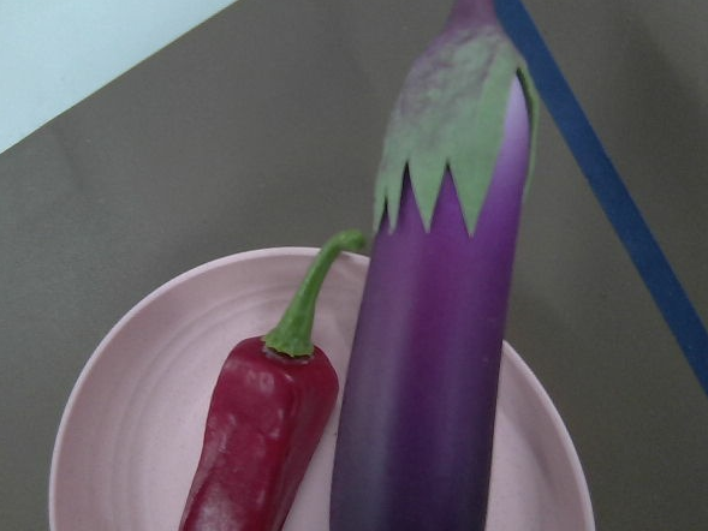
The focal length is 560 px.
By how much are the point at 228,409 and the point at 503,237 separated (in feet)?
0.36

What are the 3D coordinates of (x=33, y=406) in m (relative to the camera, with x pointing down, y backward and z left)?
(0.065, -0.256, 0.146)

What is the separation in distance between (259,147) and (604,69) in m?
0.14

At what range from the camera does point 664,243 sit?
0.20m

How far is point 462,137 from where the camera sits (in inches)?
5.65

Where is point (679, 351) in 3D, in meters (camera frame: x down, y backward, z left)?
(0.030, -0.194, -0.114)

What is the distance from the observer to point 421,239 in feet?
0.46

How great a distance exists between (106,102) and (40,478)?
0.17 meters

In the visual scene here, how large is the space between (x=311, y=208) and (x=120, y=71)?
0.353ft

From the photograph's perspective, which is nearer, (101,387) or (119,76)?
(101,387)

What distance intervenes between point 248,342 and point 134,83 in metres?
0.13

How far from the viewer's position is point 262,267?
0.675 feet

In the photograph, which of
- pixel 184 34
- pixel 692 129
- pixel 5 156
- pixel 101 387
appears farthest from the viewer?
pixel 5 156

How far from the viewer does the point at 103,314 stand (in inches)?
9.73

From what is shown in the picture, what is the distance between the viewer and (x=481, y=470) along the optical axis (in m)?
0.14

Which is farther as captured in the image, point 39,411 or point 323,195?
point 39,411

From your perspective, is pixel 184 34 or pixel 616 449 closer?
pixel 616 449

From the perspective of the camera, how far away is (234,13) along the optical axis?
0.23 metres

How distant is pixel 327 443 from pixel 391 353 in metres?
0.10

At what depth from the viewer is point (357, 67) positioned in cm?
22.1

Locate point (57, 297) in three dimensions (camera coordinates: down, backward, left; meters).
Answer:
(0.014, -0.253, 0.134)

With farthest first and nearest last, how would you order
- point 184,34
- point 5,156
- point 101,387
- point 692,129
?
point 5,156
point 184,34
point 101,387
point 692,129

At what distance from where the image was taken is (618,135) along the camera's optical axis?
19.9 centimetres
